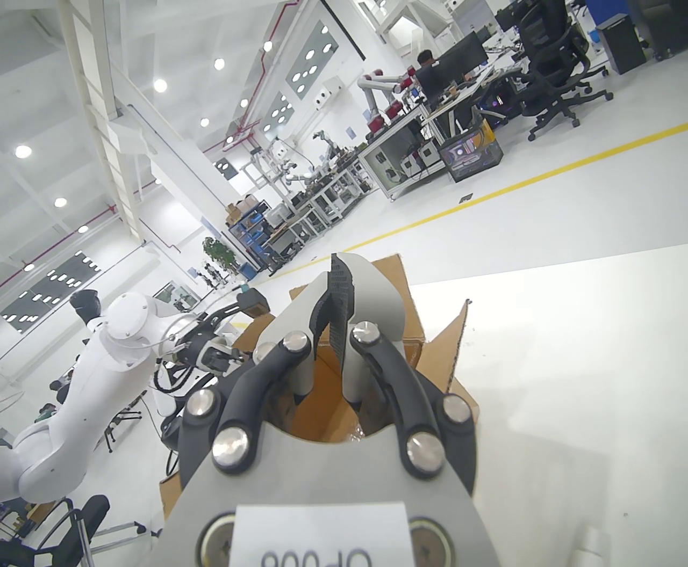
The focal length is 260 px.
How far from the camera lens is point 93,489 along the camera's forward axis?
276.0 centimetres

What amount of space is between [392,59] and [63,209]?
9.074m

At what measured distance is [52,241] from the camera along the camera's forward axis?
6.555 m

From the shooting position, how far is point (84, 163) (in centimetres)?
631.3

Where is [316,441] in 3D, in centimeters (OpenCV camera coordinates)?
(-3.1, 34.5, 53.6)

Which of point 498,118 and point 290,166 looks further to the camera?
point 290,166

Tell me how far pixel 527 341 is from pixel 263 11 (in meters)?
7.835

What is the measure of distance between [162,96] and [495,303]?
803.2 centimetres

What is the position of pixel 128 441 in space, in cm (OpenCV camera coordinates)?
(-264.9, 214.3, 324.6)

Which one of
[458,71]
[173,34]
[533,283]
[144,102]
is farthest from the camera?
[144,102]

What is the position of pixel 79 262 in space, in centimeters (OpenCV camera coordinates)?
(-657.1, -38.1, 652.2)

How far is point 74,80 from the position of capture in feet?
14.591

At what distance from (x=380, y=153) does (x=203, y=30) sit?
4.821 meters

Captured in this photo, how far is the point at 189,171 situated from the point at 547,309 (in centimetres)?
730.5

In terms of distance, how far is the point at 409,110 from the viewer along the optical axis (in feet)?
10.129

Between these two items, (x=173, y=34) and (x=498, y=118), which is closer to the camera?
(x=498, y=118)

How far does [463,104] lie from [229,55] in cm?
599.5

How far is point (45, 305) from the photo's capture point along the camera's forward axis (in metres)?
5.848

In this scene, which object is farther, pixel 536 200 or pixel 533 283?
pixel 536 200

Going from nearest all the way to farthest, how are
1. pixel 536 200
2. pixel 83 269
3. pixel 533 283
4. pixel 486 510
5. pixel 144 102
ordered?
pixel 486 510 < pixel 533 283 < pixel 536 200 < pixel 144 102 < pixel 83 269

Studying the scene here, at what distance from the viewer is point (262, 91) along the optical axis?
692.8 centimetres

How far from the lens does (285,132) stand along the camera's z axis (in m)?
7.329

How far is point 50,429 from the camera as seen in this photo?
355mm
